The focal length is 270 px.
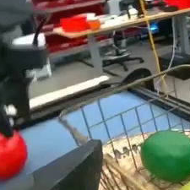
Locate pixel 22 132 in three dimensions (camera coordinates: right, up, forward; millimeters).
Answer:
(-147, -78, 617)

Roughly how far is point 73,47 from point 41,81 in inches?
25.26

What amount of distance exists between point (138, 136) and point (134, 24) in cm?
218.6

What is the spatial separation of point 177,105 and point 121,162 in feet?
0.64

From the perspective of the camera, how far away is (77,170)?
3.26 inches

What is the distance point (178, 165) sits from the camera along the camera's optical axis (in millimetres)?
325

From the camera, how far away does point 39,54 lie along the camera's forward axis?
0.44 m

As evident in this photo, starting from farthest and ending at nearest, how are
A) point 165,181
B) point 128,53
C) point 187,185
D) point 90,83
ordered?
point 128,53 > point 90,83 > point 165,181 > point 187,185

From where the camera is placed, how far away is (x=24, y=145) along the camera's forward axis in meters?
0.47

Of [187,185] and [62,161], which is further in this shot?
[187,185]

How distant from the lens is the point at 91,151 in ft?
0.31

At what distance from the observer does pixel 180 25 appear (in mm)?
3144

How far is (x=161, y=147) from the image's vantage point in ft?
1.12

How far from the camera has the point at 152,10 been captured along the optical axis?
2.75 meters

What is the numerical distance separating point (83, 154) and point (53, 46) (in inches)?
149.15

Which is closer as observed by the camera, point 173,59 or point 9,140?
point 9,140

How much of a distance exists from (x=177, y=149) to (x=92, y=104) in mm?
344

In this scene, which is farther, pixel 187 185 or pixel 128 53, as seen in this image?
pixel 128 53

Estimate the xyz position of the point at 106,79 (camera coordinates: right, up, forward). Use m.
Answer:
(0.037, 0.044, 0.808)

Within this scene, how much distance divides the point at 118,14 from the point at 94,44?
40.4 cm

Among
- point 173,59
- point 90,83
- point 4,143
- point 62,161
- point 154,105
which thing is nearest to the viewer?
point 62,161

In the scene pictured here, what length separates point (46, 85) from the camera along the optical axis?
3454mm

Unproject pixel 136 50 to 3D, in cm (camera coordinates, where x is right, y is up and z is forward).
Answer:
(59.9, 64.4, 392.3)
